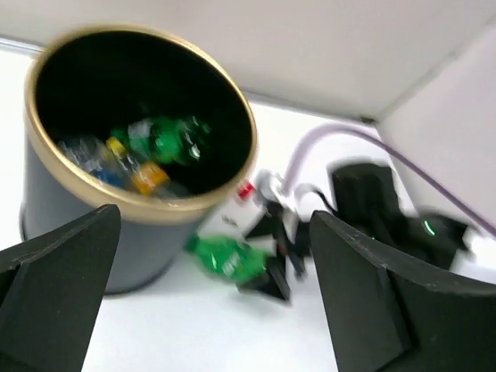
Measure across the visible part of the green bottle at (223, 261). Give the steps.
Actual span ≈ 5.8 cm
Endpoints: (218, 275), (233, 239)
Apparent span = √((233 - 218)² + (275 - 239)²) = 39 px
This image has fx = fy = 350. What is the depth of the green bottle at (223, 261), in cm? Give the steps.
Depth = focal length · actual span / apparent span = 350 · 5.8 / 39 = 52.1 cm
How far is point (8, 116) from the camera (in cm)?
53.7
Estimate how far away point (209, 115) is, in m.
0.426
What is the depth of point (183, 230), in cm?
33.4
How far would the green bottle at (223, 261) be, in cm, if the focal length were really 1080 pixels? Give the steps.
Depth = focal length · actual span / apparent span = 1080 · 5.8 / 39 = 160.6 cm
